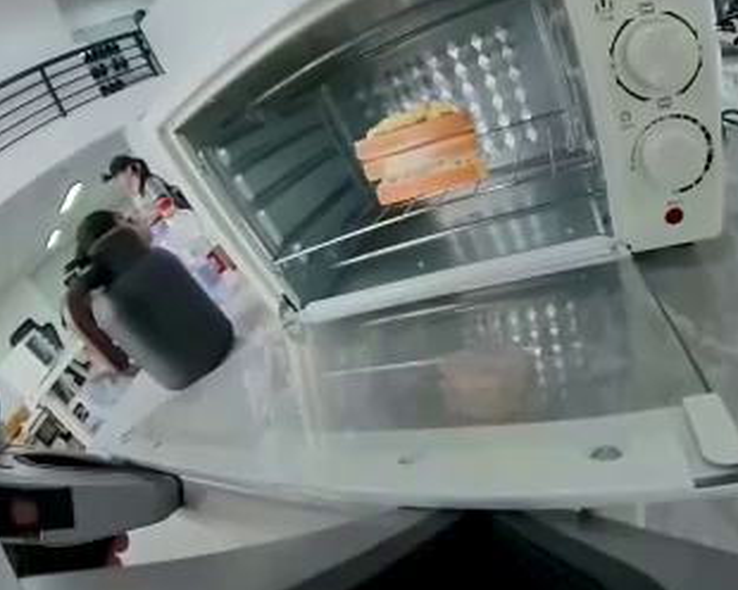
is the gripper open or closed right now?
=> open
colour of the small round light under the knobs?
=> red
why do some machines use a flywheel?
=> It stores rotational energy to keep the speed steady.
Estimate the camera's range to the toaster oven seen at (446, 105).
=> 25.6 centimeters.
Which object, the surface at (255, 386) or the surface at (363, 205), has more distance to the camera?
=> The surface at (363, 205).
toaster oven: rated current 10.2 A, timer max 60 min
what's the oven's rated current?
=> 10.2 A
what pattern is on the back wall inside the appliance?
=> rows of diamond shapes
